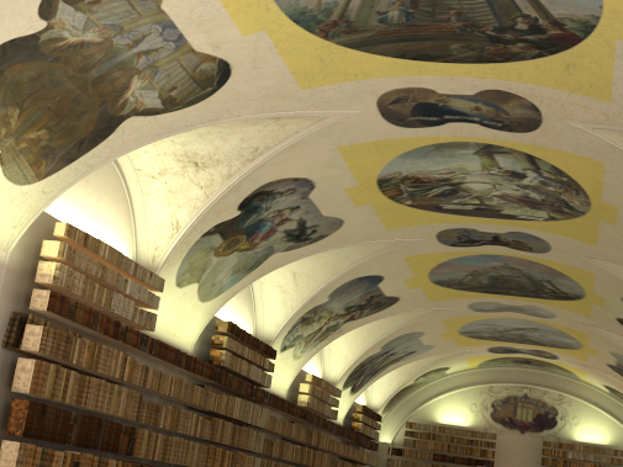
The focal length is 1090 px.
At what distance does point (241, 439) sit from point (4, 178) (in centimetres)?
1163

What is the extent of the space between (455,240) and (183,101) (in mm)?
10660

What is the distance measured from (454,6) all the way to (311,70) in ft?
8.73

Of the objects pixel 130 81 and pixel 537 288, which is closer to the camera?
pixel 130 81

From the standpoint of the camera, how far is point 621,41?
41.6ft

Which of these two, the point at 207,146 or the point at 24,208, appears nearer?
the point at 24,208

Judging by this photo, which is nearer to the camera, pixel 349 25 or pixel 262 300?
pixel 349 25

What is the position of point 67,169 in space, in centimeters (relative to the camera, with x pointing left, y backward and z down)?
(333, -1475, -87)

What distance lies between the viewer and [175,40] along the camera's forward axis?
529 inches

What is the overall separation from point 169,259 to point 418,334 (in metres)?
16.5

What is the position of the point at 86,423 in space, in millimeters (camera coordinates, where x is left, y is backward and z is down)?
(3335, -16235, 2818)

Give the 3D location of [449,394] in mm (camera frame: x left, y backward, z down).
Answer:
(-5295, -42729, 6200)

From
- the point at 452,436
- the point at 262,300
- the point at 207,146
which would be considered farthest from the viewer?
the point at 452,436

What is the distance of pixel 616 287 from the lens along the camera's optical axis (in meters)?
24.6

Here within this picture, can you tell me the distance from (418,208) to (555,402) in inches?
877

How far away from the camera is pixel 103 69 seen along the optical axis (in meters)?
13.4

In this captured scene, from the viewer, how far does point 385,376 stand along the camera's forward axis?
4076 centimetres

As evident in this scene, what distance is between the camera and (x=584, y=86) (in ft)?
47.3

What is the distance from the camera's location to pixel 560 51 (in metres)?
13.6

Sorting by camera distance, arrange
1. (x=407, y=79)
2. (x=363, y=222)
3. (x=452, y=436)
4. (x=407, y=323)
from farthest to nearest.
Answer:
(x=452, y=436), (x=407, y=323), (x=363, y=222), (x=407, y=79)

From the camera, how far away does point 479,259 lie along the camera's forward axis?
25778 millimetres

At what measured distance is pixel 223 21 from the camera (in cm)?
1331

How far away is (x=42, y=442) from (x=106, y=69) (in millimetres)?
6095
